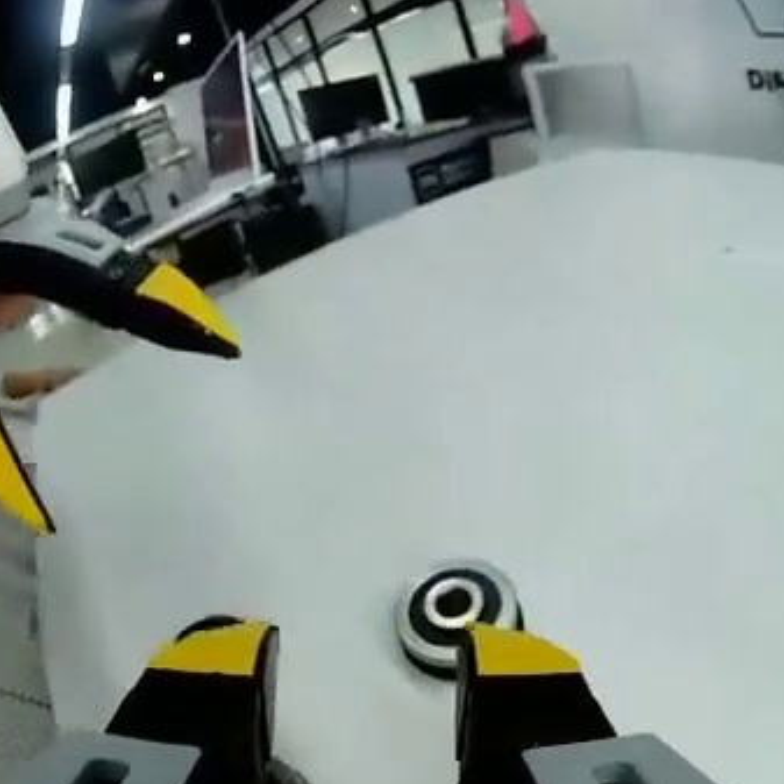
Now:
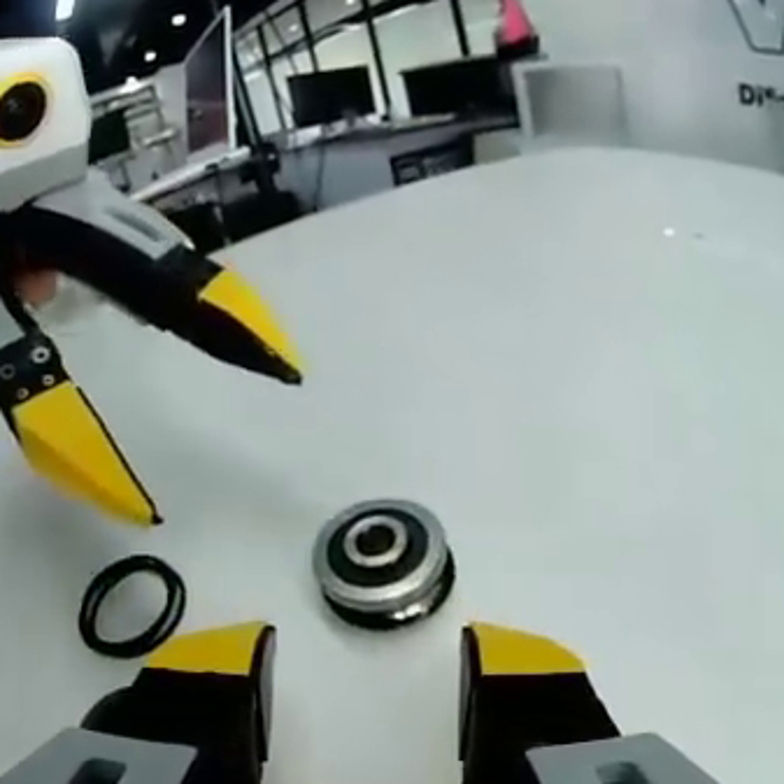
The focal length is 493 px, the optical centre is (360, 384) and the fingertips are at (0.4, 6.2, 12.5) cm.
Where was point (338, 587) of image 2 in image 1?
[416, 643]
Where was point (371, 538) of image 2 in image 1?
[449, 601]
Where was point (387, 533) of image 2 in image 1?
[462, 594]
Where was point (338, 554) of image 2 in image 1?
[418, 614]
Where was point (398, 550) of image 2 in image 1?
[472, 608]
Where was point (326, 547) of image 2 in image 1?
[408, 605]
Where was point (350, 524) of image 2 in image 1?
[429, 585]
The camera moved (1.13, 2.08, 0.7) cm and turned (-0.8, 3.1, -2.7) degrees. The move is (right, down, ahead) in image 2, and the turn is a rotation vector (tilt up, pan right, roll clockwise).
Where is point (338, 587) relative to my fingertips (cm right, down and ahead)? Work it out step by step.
Same point in image 1: (416, 643)
Lens distortion: too large to triangulate
Depth ≈ 13.6 cm
Right of the camera ≈ -0.6 cm
Down from the camera ≈ 6.0 cm
From the fingertips = (right, down, depth) − fingertips = (-0.6, 6.0, 13.6) − (0.4, 6.2, 12.5) = (-1.0, -0.2, 1.1) cm
Between the fingers? maybe
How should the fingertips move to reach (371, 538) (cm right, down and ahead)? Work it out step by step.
Same point in image 1: (449, 601)
Lens distortion: too large to triangulate
Depth ≈ 14.6 cm
Right of the camera = (x − centre x) × depth / focal length = (371 − 360) × 14.6 / 493 = 0.3 cm
Down from the camera = (y − centre y) × depth / focal length = (538 − 384) × 14.6 / 493 = 4.6 cm
From the fingertips = (right, down, depth) − fingertips = (0.3, 4.6, 14.6) − (0.4, 6.2, 12.5) = (-0.1, -1.6, 2.1) cm
Between the fingers? no
